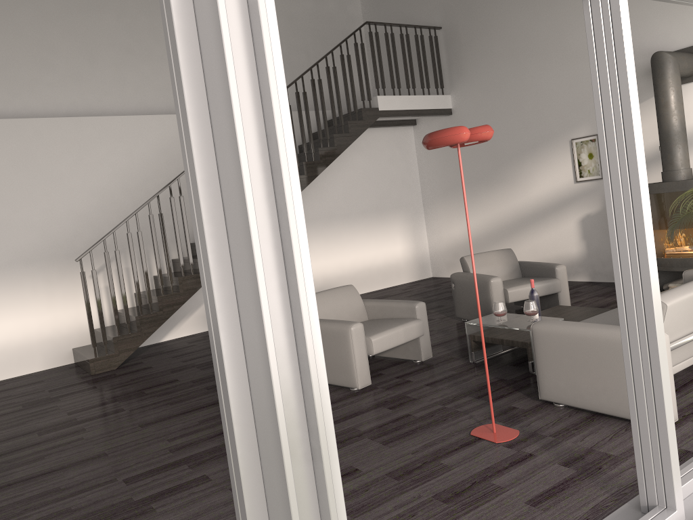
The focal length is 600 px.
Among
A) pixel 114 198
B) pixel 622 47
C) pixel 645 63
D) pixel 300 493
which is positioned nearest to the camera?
pixel 300 493

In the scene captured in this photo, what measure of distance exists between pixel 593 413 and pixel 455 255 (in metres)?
6.54

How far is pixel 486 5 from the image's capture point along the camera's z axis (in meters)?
8.85

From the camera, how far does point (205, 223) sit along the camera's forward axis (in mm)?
1398

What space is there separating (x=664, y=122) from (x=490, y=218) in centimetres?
334

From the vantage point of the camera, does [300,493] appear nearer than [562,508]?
Yes

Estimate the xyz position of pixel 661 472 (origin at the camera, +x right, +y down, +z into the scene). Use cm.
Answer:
(126, 94, 239)

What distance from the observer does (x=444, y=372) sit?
4865 millimetres

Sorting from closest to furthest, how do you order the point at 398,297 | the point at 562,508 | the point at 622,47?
1. the point at 622,47
2. the point at 562,508
3. the point at 398,297

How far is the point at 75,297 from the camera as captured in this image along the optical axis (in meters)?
7.38

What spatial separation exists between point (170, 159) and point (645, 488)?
7.01 m

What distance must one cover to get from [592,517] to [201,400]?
3.36 metres

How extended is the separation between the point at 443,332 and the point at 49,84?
20.5ft

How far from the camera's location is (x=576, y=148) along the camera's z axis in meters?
7.94

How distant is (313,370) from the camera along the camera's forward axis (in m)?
1.40

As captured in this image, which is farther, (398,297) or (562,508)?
(398,297)

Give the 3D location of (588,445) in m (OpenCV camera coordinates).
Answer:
(1.30, 1.12, 3.21)

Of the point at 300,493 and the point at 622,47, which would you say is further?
the point at 622,47

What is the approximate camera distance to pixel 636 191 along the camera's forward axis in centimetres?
231

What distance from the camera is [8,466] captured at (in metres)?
4.09

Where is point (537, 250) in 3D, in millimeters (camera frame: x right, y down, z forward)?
(2776, 195, 8707)

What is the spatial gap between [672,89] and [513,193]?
2.97 m

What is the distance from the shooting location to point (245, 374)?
144 centimetres
